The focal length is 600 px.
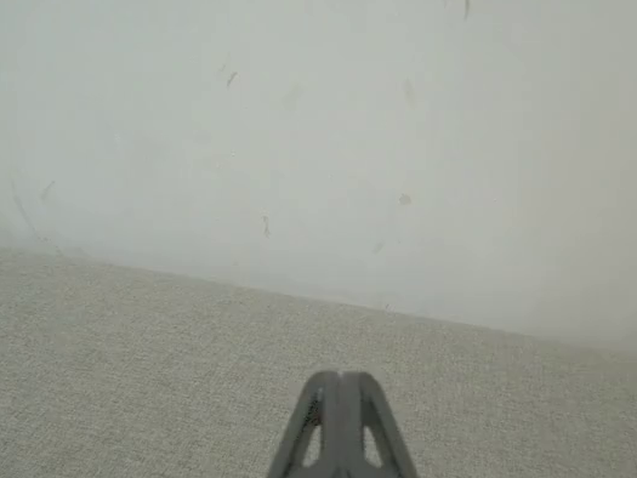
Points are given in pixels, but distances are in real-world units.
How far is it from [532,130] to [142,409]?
35.0 centimetres

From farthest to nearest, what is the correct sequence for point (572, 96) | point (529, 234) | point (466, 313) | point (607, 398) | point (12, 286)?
point (466, 313) → point (529, 234) → point (572, 96) → point (12, 286) → point (607, 398)

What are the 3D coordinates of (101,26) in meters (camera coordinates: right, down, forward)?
(-0.181, -0.176, 0.527)

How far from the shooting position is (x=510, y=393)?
0.340 metres

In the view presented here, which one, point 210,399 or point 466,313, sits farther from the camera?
point 466,313

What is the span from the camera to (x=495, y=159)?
1.589 ft

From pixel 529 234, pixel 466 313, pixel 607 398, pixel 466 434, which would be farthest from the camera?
pixel 466 313

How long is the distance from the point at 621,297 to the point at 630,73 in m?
0.184

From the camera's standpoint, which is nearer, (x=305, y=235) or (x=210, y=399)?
(x=210, y=399)

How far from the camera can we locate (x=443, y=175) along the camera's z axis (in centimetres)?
49.9

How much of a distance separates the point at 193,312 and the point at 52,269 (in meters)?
0.124

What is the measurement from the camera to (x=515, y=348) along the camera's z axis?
39.1 centimetres

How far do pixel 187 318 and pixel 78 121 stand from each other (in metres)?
0.268

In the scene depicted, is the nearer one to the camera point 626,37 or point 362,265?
point 626,37

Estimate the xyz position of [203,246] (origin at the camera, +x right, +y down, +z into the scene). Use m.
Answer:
(-0.111, 0.009, 0.581)

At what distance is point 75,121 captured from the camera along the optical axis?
1.857 feet

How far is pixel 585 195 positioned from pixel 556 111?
7.3 cm

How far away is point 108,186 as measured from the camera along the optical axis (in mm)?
583

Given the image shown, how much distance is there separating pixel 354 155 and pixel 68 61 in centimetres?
26.4

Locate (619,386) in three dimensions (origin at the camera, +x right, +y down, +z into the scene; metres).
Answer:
(0.188, 0.092, 0.357)

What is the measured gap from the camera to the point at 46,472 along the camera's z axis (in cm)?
26.1

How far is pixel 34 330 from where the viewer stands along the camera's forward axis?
364mm

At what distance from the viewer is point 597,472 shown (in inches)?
11.13
